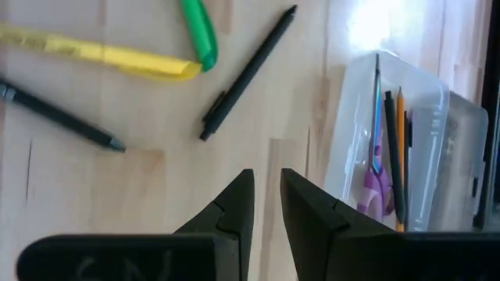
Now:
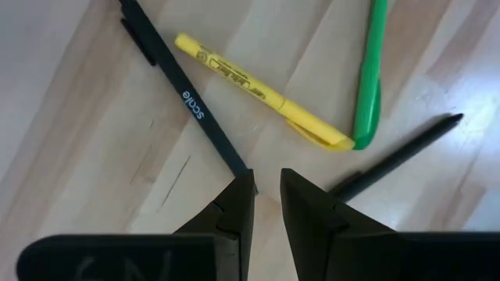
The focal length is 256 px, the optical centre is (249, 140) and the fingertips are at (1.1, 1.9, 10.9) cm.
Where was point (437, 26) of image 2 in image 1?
out of view
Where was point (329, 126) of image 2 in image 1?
[168, 57]
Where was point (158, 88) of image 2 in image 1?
out of view
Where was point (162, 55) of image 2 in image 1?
out of view
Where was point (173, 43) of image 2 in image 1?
out of view
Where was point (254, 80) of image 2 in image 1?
[58, 37]
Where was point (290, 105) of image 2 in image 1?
[114, 52]
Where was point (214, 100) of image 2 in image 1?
[24, 73]
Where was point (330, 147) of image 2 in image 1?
[180, 77]
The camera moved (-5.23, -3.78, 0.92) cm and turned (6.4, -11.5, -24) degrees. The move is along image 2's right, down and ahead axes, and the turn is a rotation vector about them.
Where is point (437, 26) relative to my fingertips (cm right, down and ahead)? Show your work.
Match in image 1: out of view, so can't triangulate
Estimated depth ≈ 19.9 cm
Right of the camera ≈ 14.8 cm
Down from the camera ≈ -9.0 cm
From the fingertips = (right, down, depth) − fingertips = (14.8, -9.0, 19.9) − (1.1, 1.9, 10.9) = (13.7, -10.9, 9.0) cm
Is that point where the fingertips would close? no
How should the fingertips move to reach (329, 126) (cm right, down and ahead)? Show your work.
Match in image 1: (168, 57)
Lens distortion: small
Corrected for the turn = (168, 57) rotated by (-6.4, 11.5, 24) degrees = (254, 75)
Shift in x = 254 − 329 = -75 px
Pixels from centre = 254 − 249 = 5 px
Depth = (focal length × move right − pixels from centre × move ahead) / shift = (256 × (-5.23) − 5 × 0.92) / (-75) = (-1338.88 − 4.6) / (-75) = -1343.48 / (-75) = 17.9 cm
Right of the camera = (x − centre x) × depth / focal length = (329 − 249) × 17.9 / 256 = 5.6 cm
Down from the camera = (y − centre y) × depth / focal length = (126 − 140) × 17.9 / 256 = -1.0 cm
From the fingertips = (right, down, depth) − fingertips = (5.6, -1.0, 17.9) − (1.1, 1.9, 10.9) = (4.5, -2.9, 7.0) cm
Is that point where the fingertips would close? no
